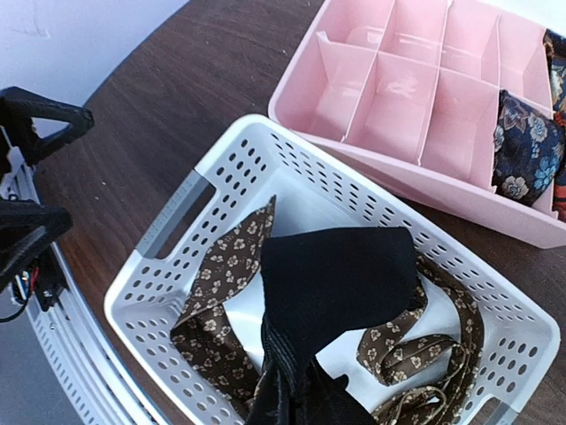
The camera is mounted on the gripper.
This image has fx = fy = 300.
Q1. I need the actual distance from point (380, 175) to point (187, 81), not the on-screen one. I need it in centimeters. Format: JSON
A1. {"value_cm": 29.8}

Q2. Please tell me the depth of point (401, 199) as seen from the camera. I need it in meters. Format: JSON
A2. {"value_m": 0.272}

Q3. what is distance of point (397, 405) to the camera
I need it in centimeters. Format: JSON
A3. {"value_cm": 19.3}

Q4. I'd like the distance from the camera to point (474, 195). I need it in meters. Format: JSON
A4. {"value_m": 0.182}

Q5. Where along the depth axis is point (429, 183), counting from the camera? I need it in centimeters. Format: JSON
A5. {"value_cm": 20.1}

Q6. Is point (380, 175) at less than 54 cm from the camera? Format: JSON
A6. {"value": true}

